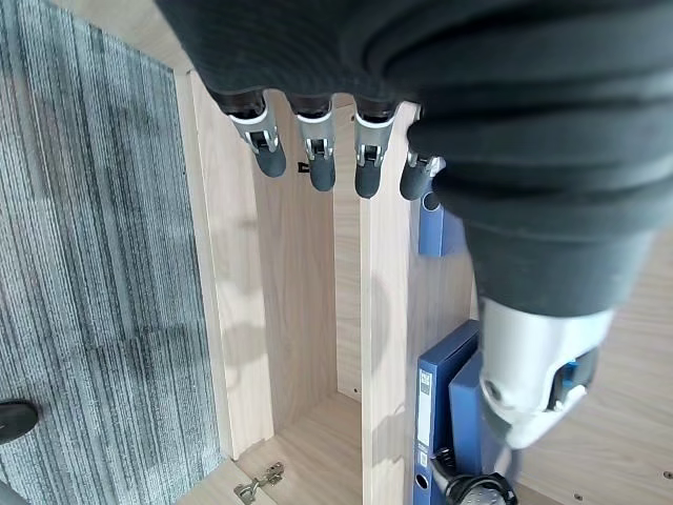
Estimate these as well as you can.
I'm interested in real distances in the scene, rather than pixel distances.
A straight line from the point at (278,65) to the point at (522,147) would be 0.050 m long.
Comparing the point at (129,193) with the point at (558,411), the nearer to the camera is the point at (558,411).
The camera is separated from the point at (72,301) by 0.521 m.
